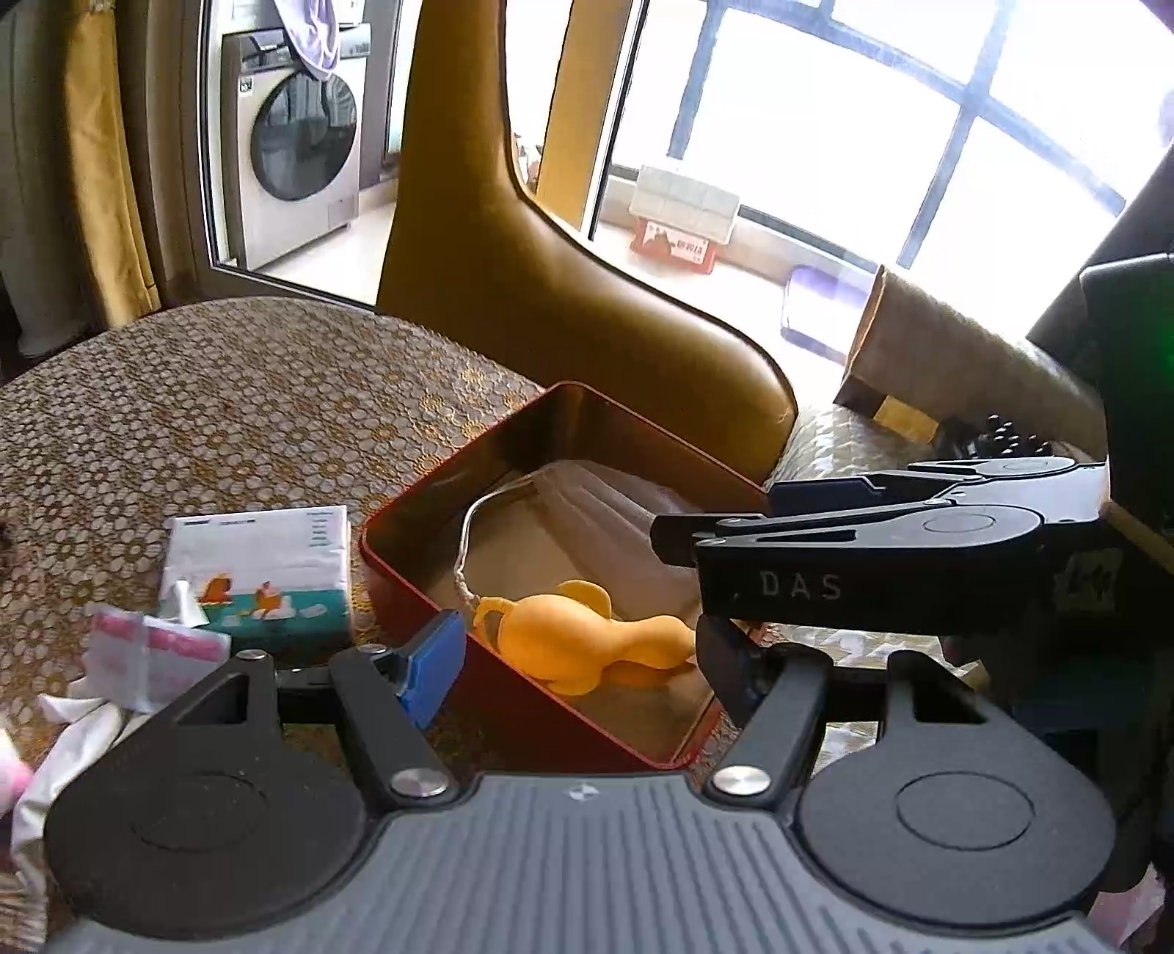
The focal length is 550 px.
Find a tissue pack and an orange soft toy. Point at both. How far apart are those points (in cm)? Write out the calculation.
Tissue pack: pixel (266, 577), depth: about 25.1 cm
Orange soft toy: pixel (560, 637), depth: about 24.8 cm
Difference in the image plane: about 15.6 cm
Depth difference = 25.1 - 24.8 = 0.3 cm
Total distance = sqrt(difference in the image plane^2 + depth difference^2) = sqrt(15.6^2 + 0.3^2) = 15.6 cm
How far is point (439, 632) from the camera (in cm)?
12.0
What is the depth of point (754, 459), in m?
0.66
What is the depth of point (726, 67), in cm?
166.4
